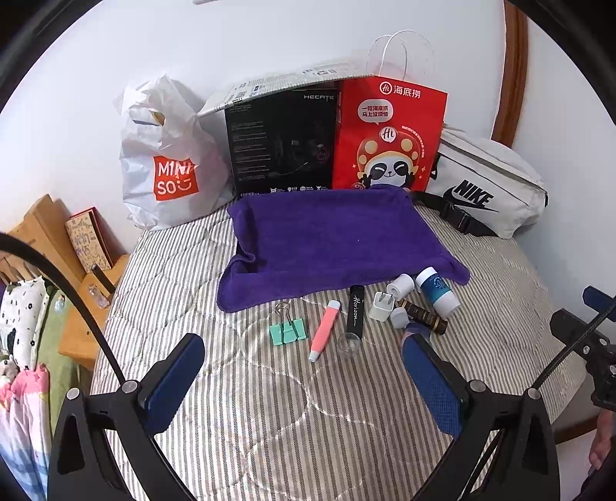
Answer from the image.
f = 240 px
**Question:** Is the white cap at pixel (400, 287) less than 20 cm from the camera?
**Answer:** no

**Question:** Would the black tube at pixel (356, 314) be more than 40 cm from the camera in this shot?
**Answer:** no

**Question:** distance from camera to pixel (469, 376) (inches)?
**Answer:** 9.1 in

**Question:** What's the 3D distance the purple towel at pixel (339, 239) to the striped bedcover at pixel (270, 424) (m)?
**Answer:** 0.303 m

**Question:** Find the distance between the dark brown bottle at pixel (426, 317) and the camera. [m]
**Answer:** 0.289 m

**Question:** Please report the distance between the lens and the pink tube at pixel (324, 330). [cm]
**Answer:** 28.0 cm

